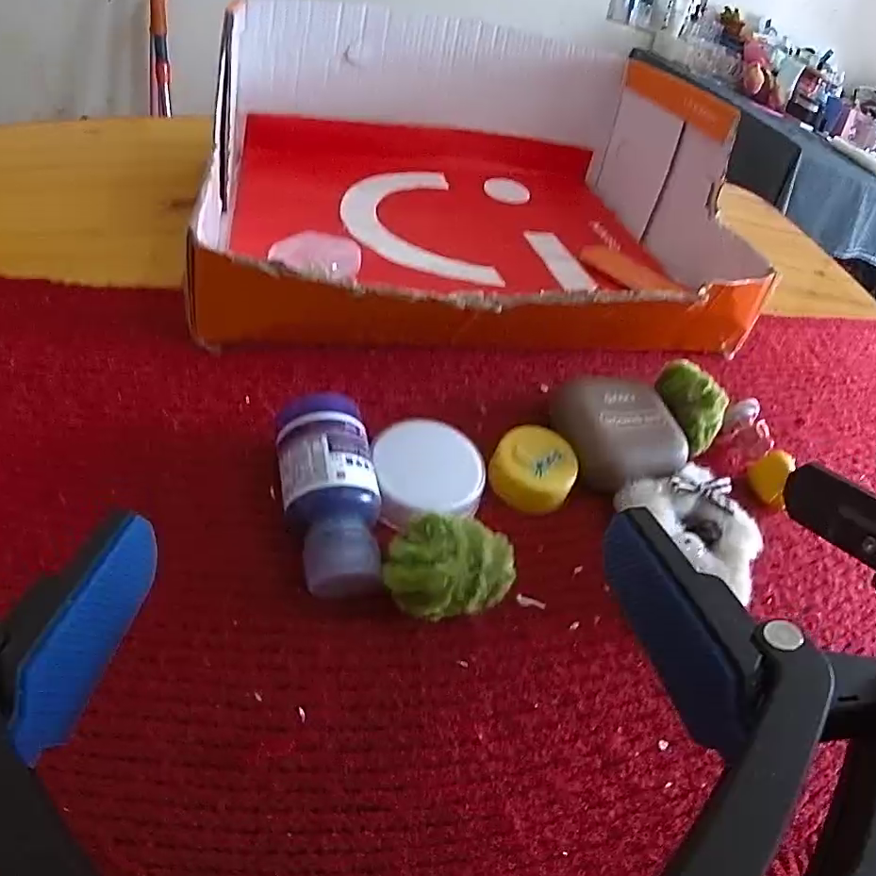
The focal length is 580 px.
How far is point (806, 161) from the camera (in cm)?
77.6
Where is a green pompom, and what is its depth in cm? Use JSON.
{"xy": [451, 567], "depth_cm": 13.7}
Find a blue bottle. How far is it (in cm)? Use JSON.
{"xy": [331, 482], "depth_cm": 15.1}
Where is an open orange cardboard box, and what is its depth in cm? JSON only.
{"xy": [472, 317], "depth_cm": 21.4}
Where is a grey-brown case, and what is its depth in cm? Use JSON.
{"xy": [619, 432], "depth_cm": 19.1}
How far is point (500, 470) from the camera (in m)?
0.183
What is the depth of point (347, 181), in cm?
34.9
